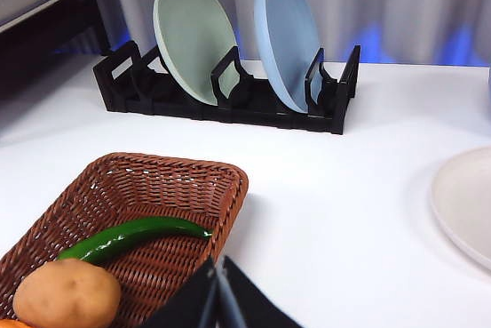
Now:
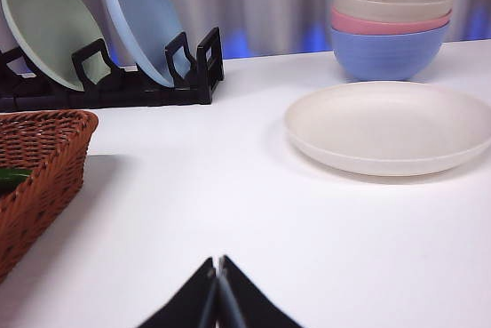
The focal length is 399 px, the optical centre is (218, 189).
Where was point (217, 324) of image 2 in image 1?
on the gripper
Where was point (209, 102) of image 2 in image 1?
[342, 131]
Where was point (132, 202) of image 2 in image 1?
[273, 262]
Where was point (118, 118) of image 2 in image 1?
[249, 139]
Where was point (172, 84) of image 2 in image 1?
[306, 111]
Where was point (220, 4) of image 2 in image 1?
[361, 2]
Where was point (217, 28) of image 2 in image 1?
[358, 47]
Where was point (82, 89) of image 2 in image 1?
[215, 103]
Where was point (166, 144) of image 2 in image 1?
[300, 187]
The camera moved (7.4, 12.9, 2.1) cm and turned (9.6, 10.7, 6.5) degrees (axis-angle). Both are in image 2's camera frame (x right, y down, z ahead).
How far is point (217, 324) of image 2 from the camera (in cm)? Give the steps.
Match in image 1: it moves with the camera, so can't triangulate
Estimated depth ≈ 11.9 cm
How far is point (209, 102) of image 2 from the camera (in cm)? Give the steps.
Match in image 1: (342, 131)
Lens distortion: small
Corrected for the turn = (342, 131) rotated by (-9.6, -10.7, -6.5) degrees = (260, 190)
Shift in y = 190 - 102 = 88 px
Pixels from centre = 190 - 189 = 1 px
Depth = (focal length × move down - pixels from centre × move ahead) / shift = (399 × 12.9 - 1 × 2.1) / 88 = (5147.1 - 2.1) / 88 = 5145 / 88 = 58.5 cm
